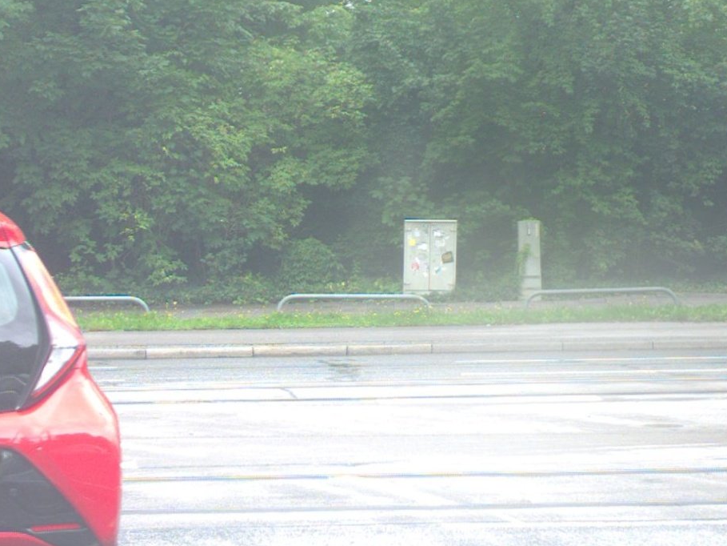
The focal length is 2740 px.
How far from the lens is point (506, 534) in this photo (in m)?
11.6

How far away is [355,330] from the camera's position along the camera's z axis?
30.6 meters

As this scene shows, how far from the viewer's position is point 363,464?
1477 cm

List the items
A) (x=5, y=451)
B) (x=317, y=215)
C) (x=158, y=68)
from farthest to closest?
(x=317, y=215) > (x=158, y=68) > (x=5, y=451)

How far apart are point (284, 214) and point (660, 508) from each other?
25.6m

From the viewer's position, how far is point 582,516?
39.6ft

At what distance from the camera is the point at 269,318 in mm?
31494

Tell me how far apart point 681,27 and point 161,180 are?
836cm

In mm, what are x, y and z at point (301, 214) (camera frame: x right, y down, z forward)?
(-866, -804, 38250)

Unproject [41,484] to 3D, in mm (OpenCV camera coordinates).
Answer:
(-1016, 664, 8682)

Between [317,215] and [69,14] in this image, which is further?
[317,215]

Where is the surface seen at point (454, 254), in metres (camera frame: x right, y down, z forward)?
(1.24, -0.25, 37.04)

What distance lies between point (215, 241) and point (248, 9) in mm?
3970

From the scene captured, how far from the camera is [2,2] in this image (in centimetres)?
3578

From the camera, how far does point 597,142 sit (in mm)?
39563

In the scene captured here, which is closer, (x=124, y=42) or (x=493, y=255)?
(x=124, y=42)

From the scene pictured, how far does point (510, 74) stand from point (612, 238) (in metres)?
2.73

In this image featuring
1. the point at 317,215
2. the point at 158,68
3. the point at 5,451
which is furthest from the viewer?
the point at 317,215

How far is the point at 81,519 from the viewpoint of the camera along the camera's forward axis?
342 inches

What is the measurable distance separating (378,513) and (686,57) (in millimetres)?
25995

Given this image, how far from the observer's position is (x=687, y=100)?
37784 mm

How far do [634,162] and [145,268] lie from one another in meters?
6.92

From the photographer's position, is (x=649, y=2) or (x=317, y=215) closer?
(x=649, y=2)
